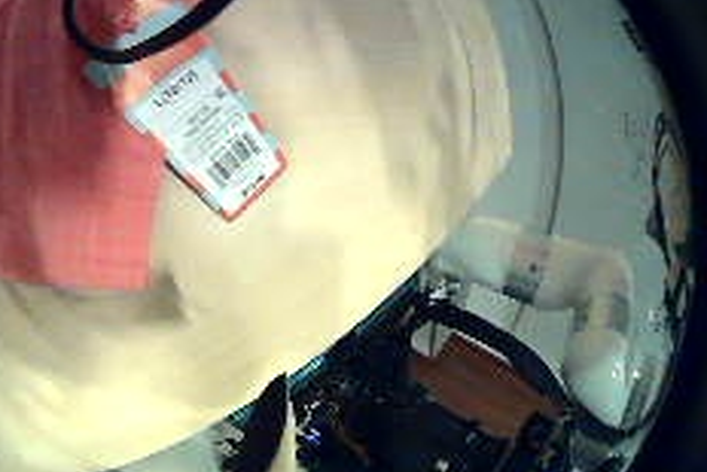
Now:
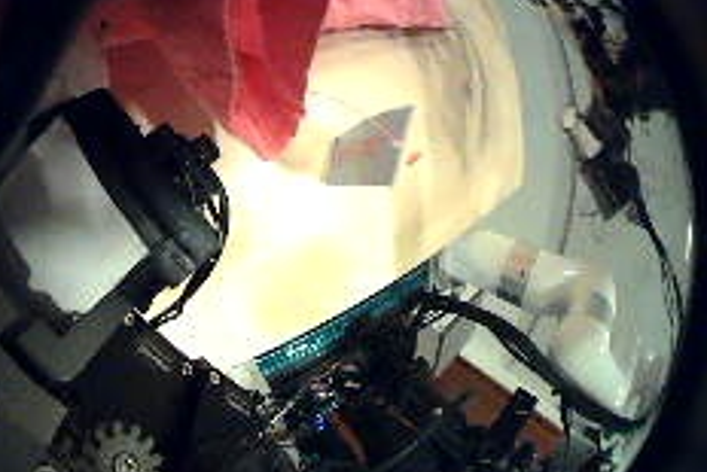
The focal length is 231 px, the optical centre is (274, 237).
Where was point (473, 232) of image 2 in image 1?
[470, 223]
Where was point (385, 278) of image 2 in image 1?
[368, 305]
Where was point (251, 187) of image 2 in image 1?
hidden
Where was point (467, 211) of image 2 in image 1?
[465, 200]
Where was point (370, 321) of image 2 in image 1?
[356, 338]
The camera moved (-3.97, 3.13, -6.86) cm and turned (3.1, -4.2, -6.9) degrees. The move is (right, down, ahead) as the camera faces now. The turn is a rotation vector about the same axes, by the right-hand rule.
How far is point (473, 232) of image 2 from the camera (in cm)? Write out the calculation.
Same point in image 1: (470, 223)
Lens distortion: too large to triangulate
Depth by eye ≈ 30.4 cm
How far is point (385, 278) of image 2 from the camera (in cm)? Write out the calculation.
Same point in image 1: (368, 305)
Lens distortion: too large to triangulate
Depth by eye ≈ 24.2 cm
